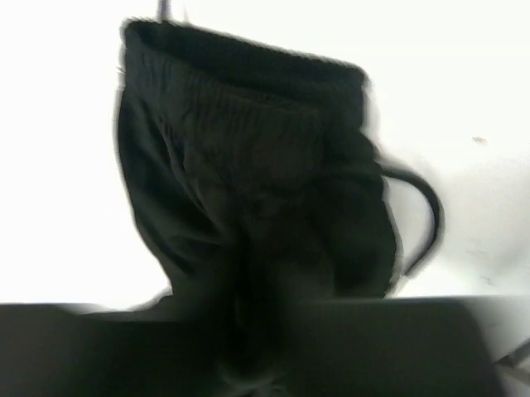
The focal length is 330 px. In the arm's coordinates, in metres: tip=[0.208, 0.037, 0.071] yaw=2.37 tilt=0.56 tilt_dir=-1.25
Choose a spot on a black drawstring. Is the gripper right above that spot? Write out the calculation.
Black drawstring: at (437, 215)
Where the gripper would land: (255, 243)
Offset right in the picture ≈ 0.071 m
Offset up in the picture ≈ -0.001 m
Picture right, in the arm's axes = (cos(yaw), sin(yaw)) = (cos(2.37), sin(2.37)) = (-0.717, 0.697)
Picture up, in the arm's axes = (-sin(yaw), cos(yaw)) = (-0.697, -0.717)
Move = offset right × picture right + offset up × picture up = 0.071 × (-0.717, 0.697) + (-0.001) × (-0.697, -0.717) = (-0.050, 0.050) m
New position = tip + move = (0.208, 0.037) + (-0.050, 0.050) = (0.158, 0.087) m
Distance to move = √((-0.050)² + 0.050²) = 0.071 m
Lined up (within 0.02 m)? 0.071 ≥ 0.02, so no
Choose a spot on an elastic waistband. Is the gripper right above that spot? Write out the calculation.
Elastic waistband: at (248, 66)
Where the gripper would land: (255, 243)
Offset right in the picture ≈ -0.026 m
Offset up in the picture ≈ 0.065 m
Picture right, in the arm's axes = (cos(yaw), sin(yaw)) = (cos(2.37), sin(2.37)) = (-0.717, 0.697)
Picture up, in the arm's axes = (-sin(yaw), cos(yaw)) = (-0.697, -0.717)
Move = offset right × picture right + offset up × picture up = -0.026 × (-0.717, 0.697) + 0.065 × (-0.697, -0.717) = (-0.027, -0.065) m
New position = tip + move = (0.208, 0.037) + (-0.027, -0.065) = (0.181, -0.028) m
Distance to move = √((-0.027)² + (-0.065)²) = 0.070 m
Lined up (within 0.02 m)? 0.070 ≥ 0.02, so no
